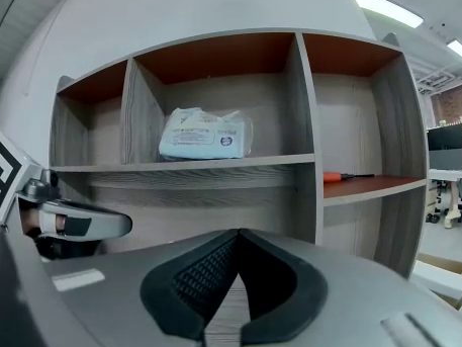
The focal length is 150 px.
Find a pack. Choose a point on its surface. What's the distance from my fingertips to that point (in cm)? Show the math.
Where the fingertips would meet: at (233, 227), depth: about 10.7 cm
Pack: at (205, 134), depth: about 21.5 cm
Ahead = object depth - fingertip depth = 21.5 - 10.7 = 10.8 cm
Right of the fingertips: about -4.6 cm
Down from the fingertips: about -8.5 cm
Total distance = sqrt(ahead^2 + right^2 + down^2) = sqrt(10.8^2 + (-4.6)^2 + (-8.5)^2) = 14.5 cm
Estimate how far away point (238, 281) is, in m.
0.34
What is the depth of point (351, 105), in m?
0.32
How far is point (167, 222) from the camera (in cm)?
34.5
